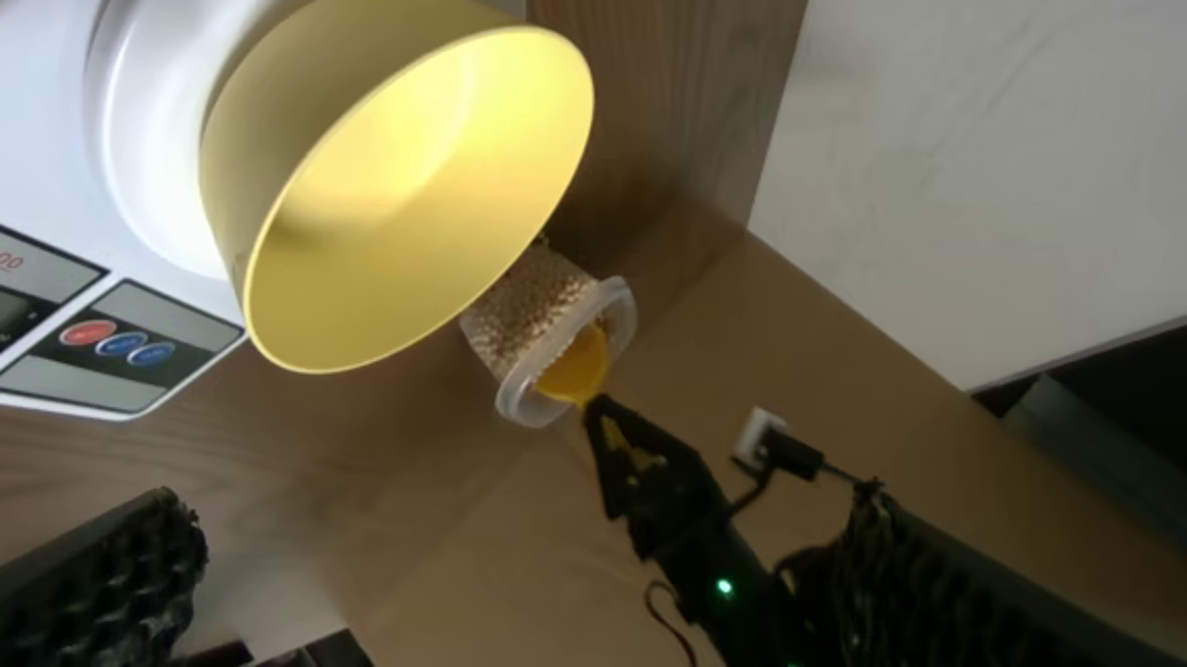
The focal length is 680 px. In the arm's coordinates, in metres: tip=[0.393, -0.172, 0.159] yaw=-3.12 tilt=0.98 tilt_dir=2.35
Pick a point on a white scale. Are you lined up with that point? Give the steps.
White scale: at (48, 300)
Spot straight below the gripper: (28, 18)
Error right in the image ≈ -0.045 m, ignoring height (the point only appears right of the landing spot because of the viewpoint)
Error up in the image ≈ -0.077 m
Image right, in the arm's axes = (cos(yaw), sin(yaw)) = (cos(-3.12), sin(-3.12)) = (-1.000, -0.022)
Image up, in the arm's axes = (-sin(yaw), cos(yaw)) = (0.022, -1.000)
Move = error right * image right + error up * image up = -0.045 * (-1.000, -0.022) + (-0.077) * (0.022, -1.000) = (0.043, 0.078) m
Goal = tip + move = (0.393, -0.172) + (0.043, 0.078) = (0.436, -0.094) m
Length of the move = sqrt(0.043^2 + 0.078^2) = 0.089 m
Lined up (within 0.02 m)? 0.089 >= 0.02, so no
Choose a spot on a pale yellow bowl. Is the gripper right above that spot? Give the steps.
Pale yellow bowl: at (400, 119)
Spot straight below the gripper: (28, 18)
Error right in the image ≈ 0.069 m
Error up in the image ≈ -0.067 m
Image right, in the arm's axes = (cos(yaw), sin(yaw)) = (cos(-3.12), sin(-3.12)) = (-1.000, -0.022)
Image up, in the arm's axes = (-sin(yaw), cos(yaw)) = (0.022, -1.000)
Move = error right * image right + error up * image up = 0.069 * (-1.000, -0.022) + (-0.067) * (0.022, -1.000) = (-0.070, 0.065) m
Goal = tip + move = (0.393, -0.172) + (-0.070, 0.065) = (0.323, -0.107) m
Length of the move = sqrt((-0.070)^2 + 0.065^2) = 0.096 m
Lined up (within 0.02 m)? 0.096 >= 0.02, so no
